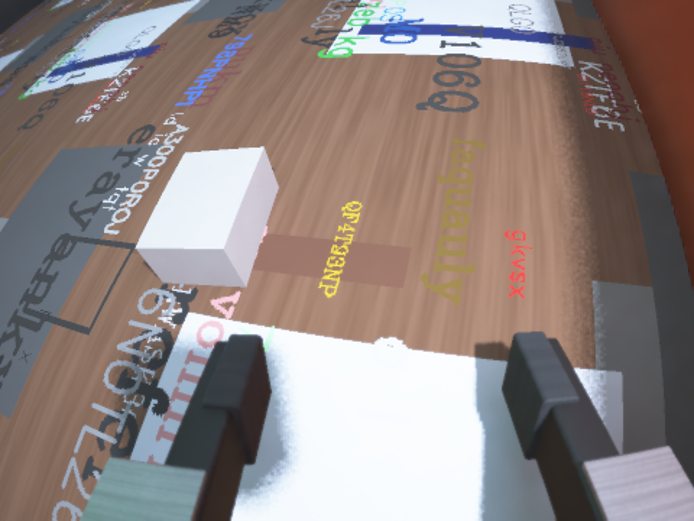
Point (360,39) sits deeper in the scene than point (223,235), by 12.0 cm.
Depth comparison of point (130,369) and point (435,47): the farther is point (435,47).
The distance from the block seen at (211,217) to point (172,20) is 32.8 cm.
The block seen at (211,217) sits 15.6 cm from the camera.
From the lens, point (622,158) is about 17.3 cm away.
